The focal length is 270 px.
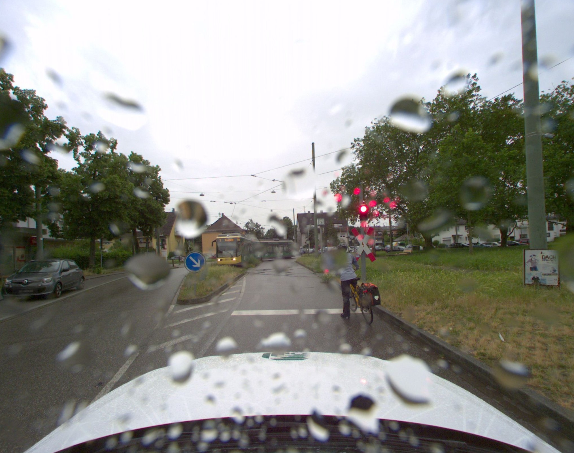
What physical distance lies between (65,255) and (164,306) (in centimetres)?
2424

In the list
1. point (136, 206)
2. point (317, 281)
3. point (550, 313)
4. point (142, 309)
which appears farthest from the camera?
point (136, 206)

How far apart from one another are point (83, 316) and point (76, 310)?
125 cm

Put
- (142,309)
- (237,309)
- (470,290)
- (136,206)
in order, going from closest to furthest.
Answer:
(470,290) → (142,309) → (237,309) → (136,206)

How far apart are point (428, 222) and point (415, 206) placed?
359 centimetres

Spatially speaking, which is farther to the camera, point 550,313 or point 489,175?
point 489,175

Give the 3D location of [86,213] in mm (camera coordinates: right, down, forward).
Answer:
(-15690, -976, 21223)

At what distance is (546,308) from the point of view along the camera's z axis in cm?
554

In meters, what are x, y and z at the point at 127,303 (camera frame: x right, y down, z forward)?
(-5.18, 2.47, 8.61)

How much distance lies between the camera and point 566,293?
615cm

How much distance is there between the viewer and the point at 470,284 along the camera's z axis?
664cm

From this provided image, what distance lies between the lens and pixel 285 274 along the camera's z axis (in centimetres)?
1681

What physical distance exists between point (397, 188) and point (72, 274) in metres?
30.1

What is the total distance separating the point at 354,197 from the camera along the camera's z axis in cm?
3295

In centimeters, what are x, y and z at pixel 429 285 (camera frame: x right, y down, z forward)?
(348, 144, 673)

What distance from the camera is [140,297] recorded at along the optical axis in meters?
7.96

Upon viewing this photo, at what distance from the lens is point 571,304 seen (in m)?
5.57

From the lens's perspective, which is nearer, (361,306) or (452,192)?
(361,306)

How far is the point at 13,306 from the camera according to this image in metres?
8.71

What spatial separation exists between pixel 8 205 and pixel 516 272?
22.5 m

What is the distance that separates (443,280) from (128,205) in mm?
26880

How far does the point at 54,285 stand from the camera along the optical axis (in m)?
10.4
